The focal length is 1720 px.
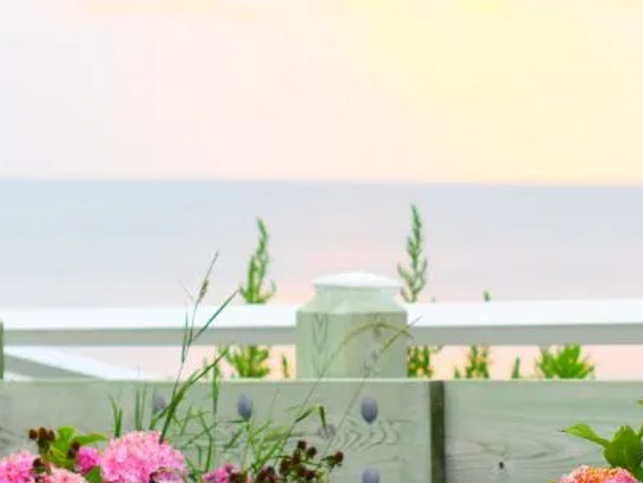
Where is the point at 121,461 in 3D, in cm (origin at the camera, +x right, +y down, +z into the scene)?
(-51, 56, 445)

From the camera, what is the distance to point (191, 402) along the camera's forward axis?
5085 mm

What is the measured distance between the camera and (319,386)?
190 inches

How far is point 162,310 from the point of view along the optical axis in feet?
22.0

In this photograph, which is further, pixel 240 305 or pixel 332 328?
pixel 240 305

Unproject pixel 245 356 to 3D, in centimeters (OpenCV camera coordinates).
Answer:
(-37, 56, 847)

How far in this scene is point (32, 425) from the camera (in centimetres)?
546

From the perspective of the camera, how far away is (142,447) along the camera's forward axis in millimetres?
4485

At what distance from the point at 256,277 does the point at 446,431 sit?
3.64 metres

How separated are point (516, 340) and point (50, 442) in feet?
5.74

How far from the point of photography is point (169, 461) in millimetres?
4502

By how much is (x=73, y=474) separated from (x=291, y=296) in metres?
47.0

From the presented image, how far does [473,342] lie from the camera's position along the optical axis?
19.6ft

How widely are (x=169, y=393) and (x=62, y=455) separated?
48 cm

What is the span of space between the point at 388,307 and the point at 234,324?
1.56 m

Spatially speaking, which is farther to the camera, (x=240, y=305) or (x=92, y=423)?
(x=240, y=305)

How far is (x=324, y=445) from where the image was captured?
4826 mm

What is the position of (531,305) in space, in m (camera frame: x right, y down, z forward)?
(0.70, 0.22, 5.75)

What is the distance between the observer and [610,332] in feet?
18.3

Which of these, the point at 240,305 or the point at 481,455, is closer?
the point at 481,455

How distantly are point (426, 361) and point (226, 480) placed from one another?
3.42 m
